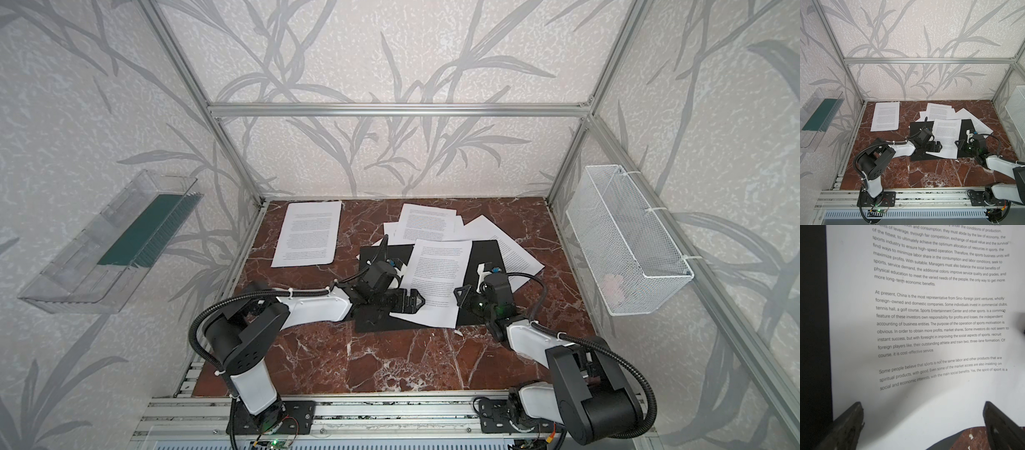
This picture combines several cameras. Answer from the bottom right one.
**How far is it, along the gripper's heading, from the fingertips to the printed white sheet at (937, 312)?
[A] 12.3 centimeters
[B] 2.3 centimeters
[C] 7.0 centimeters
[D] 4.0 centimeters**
[C]

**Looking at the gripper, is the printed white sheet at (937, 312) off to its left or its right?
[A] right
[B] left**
[A]

